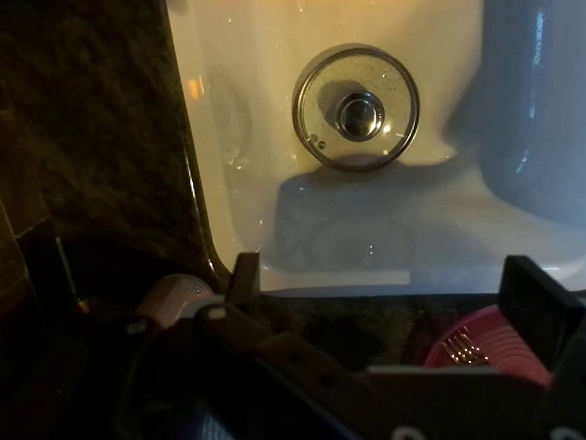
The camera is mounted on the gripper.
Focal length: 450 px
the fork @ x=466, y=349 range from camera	0.423 m
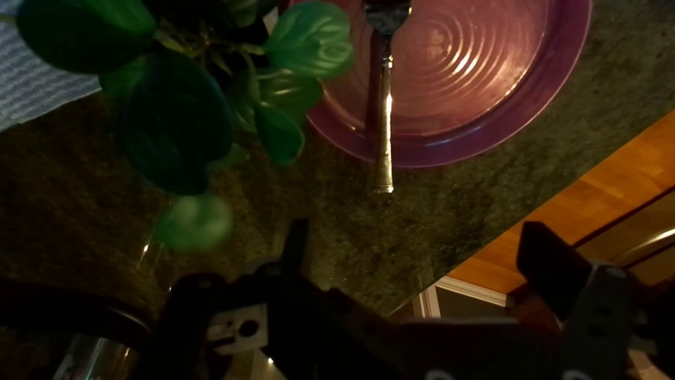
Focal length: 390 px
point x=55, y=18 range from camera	0.111 m
